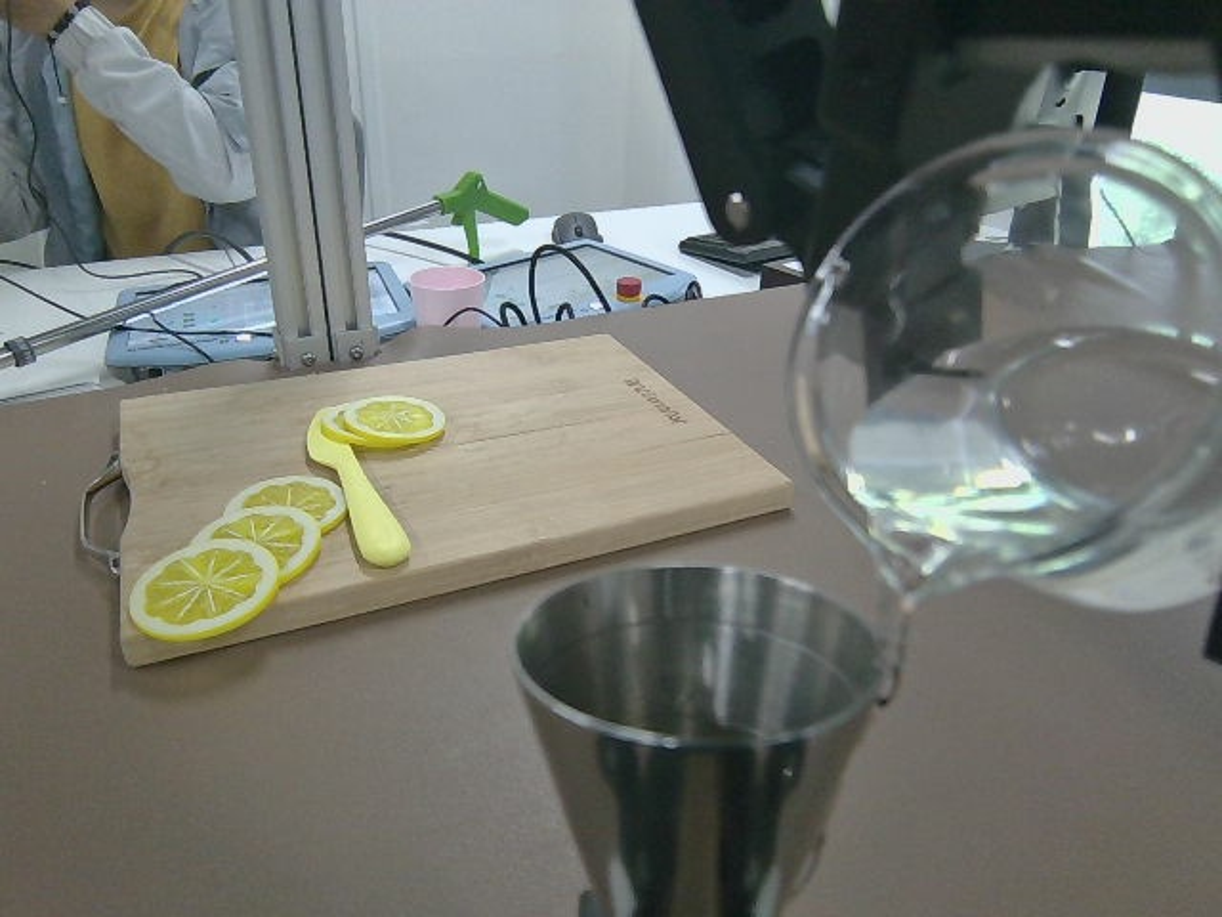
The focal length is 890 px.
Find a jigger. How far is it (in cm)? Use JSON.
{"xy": [701, 698], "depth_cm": 13.2}
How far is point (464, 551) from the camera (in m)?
0.415
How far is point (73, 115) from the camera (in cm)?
115.3
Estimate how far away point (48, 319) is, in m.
0.966
